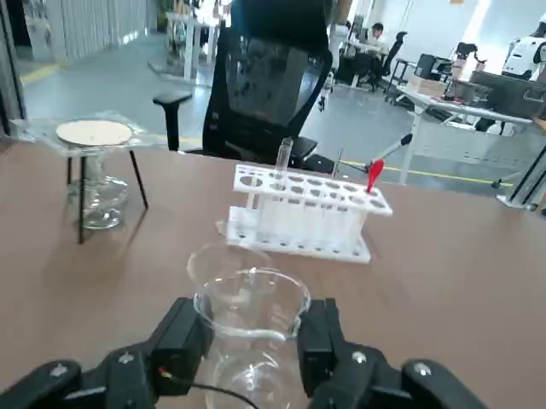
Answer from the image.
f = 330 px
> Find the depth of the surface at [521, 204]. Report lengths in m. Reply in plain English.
The estimated depth of the surface at [521, 204] from the camera is 0.832 m.
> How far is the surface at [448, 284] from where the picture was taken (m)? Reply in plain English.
Along the camera's viewing axis, the surface at [448, 284] is 0.503 m out.
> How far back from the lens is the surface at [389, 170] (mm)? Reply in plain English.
The distance from the camera to the surface at [389, 170] is 2961 mm.
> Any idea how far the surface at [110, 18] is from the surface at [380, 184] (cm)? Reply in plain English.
Straight-line distance, the surface at [110, 18] to the surface at [380, 184]: 534.9 cm.
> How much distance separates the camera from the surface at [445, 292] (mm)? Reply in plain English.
The camera is separated from the surface at [445, 292] by 483 mm.
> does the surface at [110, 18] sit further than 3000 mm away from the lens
yes
